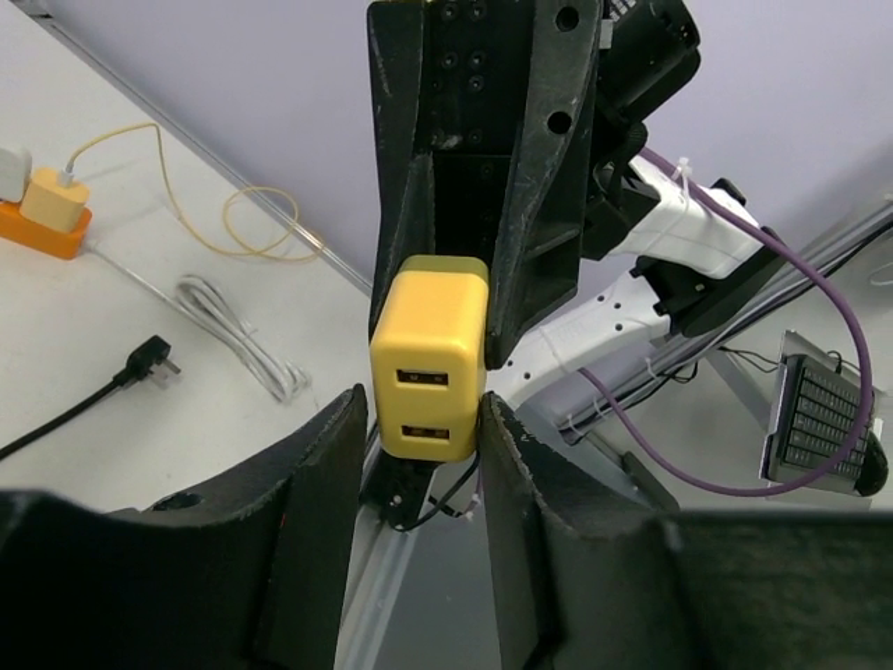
Input: Is the breadth of the yellow charger smaller than 5 centimetres? Answer yes or no.
Output: yes
Input: Longest visible extent of the yellow charger in centimetres? Tell me briefly.
Output: It comes to about 5.5 centimetres.
Input: Is the yellow charger farther from the camera than the yellow plug at (53,201), or is it the other way around? Tell me briefly.
Output: It's the yellow plug.
